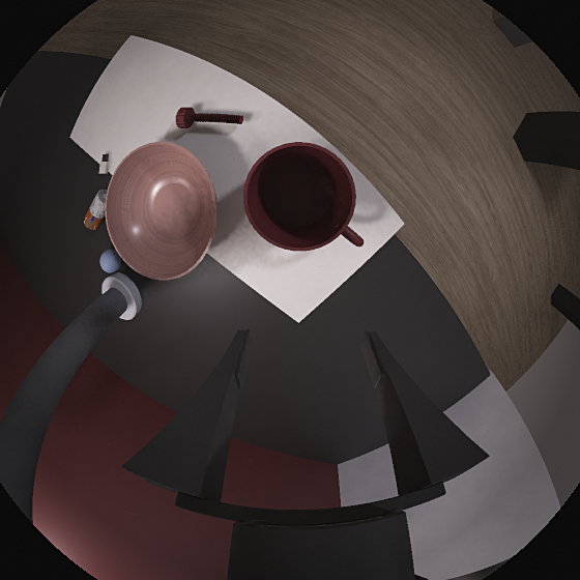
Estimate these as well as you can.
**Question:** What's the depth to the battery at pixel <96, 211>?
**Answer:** ~220 mm

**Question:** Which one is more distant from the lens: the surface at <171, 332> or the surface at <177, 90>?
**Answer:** the surface at <171, 332>

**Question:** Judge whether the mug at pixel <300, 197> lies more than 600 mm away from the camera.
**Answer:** no

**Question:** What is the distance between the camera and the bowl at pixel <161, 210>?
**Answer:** ~250 mm

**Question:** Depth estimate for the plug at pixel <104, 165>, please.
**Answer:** ~204 mm

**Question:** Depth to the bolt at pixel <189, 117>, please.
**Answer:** ~181 mm

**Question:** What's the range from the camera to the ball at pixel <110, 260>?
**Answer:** ~256 mm

